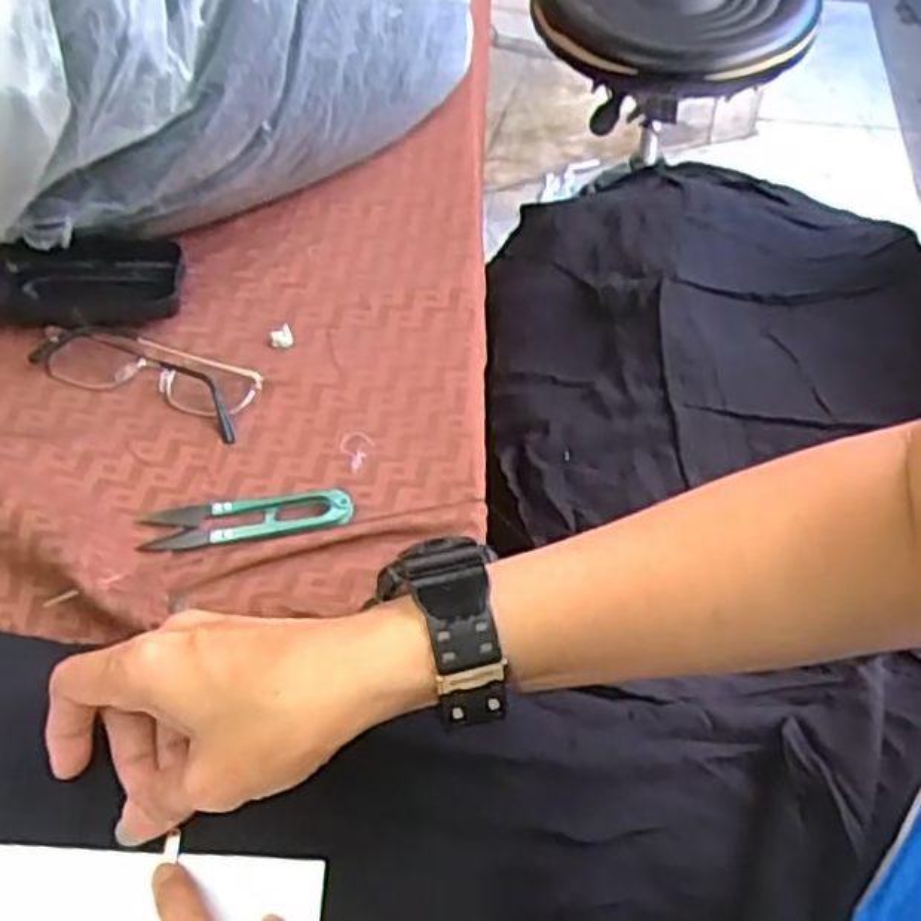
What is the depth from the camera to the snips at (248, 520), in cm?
45.1
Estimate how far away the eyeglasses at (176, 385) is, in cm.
50.1
